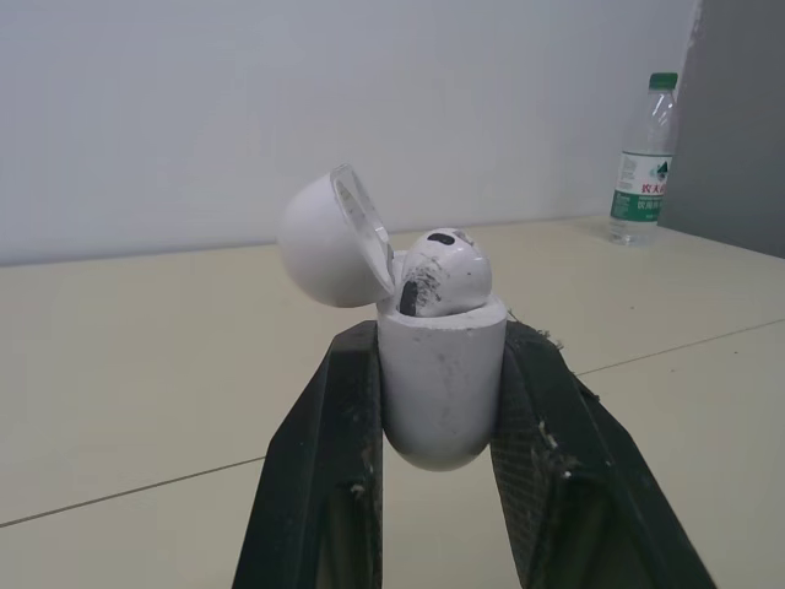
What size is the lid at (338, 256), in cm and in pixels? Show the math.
True size ≈ 1.9 cm
Opposite edges: (305, 189), (363, 305)
Size in pixels = √((363 - 305)² + (305 - 189)²) = 130 px
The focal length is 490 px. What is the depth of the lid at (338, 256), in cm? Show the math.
Distance = focal length × true size / size in pixels = 490 × 1.9 / 130 = 7.2 cm
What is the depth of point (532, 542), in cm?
6.6
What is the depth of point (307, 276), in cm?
7.0
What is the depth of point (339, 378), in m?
0.07
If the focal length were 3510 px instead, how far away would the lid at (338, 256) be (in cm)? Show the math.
Distance = focal length × true size / size in pixels = 3510 × 1.9 / 130 = 51.3 cm
